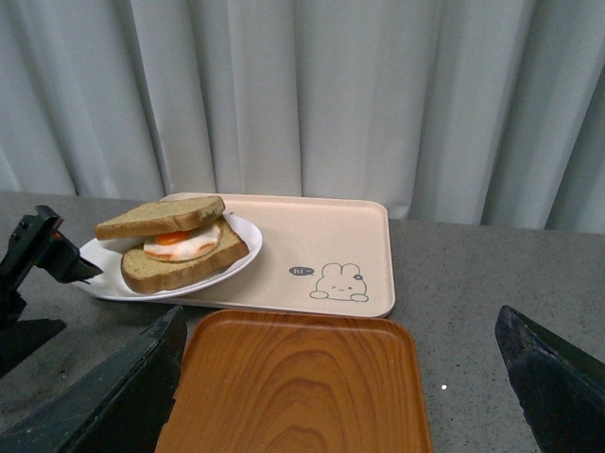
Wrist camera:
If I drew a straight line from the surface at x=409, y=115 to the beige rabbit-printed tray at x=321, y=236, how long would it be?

They're about 209 mm apart.

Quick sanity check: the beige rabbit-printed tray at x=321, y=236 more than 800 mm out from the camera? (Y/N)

N

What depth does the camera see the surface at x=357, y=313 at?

The camera is 415 mm from the surface at x=357, y=313.

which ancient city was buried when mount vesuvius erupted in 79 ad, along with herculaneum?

pompeii

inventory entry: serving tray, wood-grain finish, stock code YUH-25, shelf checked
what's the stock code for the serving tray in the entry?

the stock code is YUH-25.

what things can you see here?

there's a sandwich on a white plate, a beige tray with a bunny drawing, a brown wood-grain tray, a grey curtain and some dark gripper parts.

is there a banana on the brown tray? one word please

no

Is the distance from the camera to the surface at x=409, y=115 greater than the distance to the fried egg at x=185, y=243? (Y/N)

Y

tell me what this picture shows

an egg sandwich on a white plate is resting partly on a beige bunny tray, with a brown wood-look tray in front on a grey surface and a pale curtain behind.

